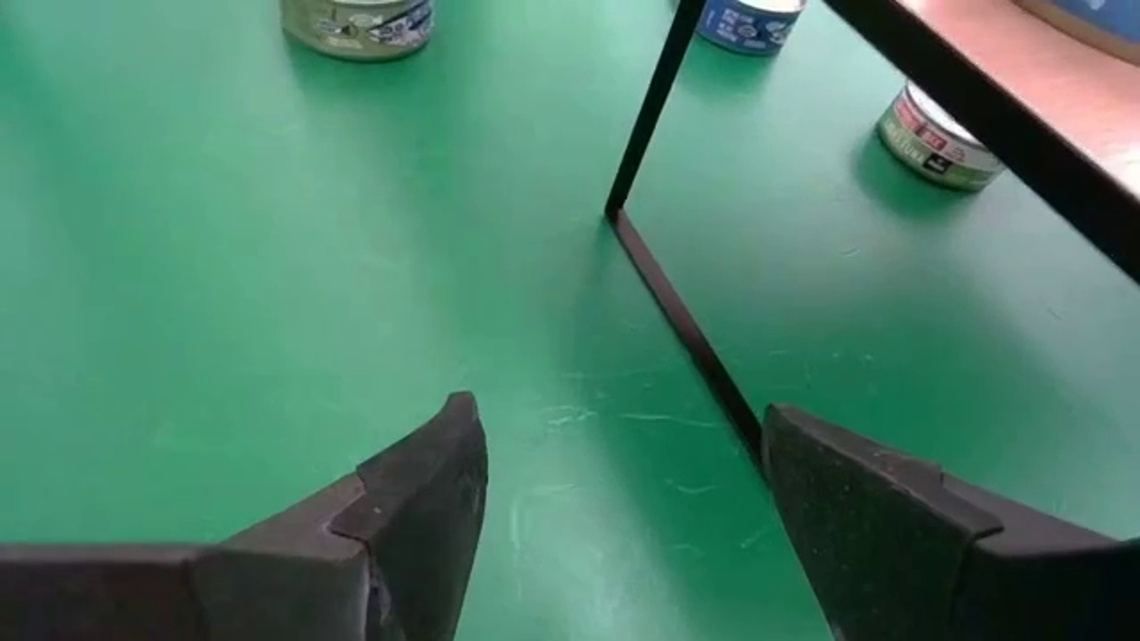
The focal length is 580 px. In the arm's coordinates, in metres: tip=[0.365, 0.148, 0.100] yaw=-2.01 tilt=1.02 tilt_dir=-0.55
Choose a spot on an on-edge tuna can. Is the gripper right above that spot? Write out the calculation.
On-edge tuna can: at (928, 141)
Going straight down, the gripper lands at: (556, 561)
Gap right in the image ≈ 0.222 m
Gap up in the image ≈ 0.254 m
Image right, in the arm's axes = (cos(yaw), sin(yaw)) = (cos(-2.01), sin(-2.01)) = (-0.425, -0.905)
Image up, in the arm's axes = (-sin(yaw), cos(yaw)) = (0.905, -0.425)
Move = gap right × image right + gap up × image up = 0.222 × (-0.425, -0.905) + 0.254 × (0.905, -0.425) = (0.136, -0.309) m
New position = tip + move = (0.365, 0.148) + (0.136, -0.309) = (0.501, -0.161) m
Length of the move = √(0.136² + (-0.309)²) = 0.338 m
Lined up (within 0.02 m)? 0.338 ≥ 0.02, so no
